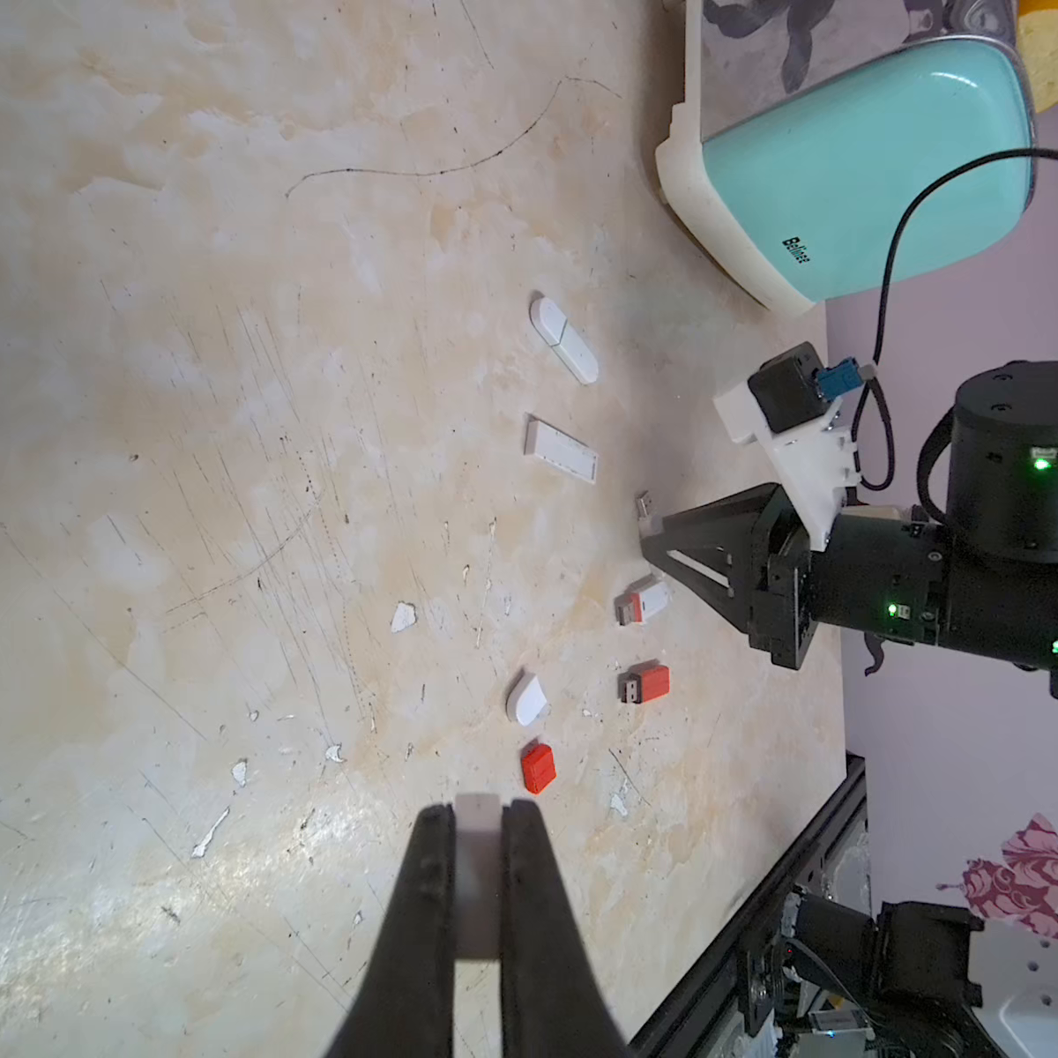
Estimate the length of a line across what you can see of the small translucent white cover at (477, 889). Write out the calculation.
Actual size ≈ 2.2 cm
Edges: (477, 793), (477, 961)
Apparent size = 961 - 793 = 168 px
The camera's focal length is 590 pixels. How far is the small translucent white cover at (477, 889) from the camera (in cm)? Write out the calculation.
Depth = focal length × actual size / apparent size = 590 × 2.2 / 168 = 7.7 cm
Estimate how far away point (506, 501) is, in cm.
29.6
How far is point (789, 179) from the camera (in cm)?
38.8
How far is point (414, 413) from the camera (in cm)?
25.5
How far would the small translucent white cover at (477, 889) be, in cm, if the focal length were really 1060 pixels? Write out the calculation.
Depth = focal length × actual size / apparent size = 1060 × 2.2 / 168 = 13.9 cm
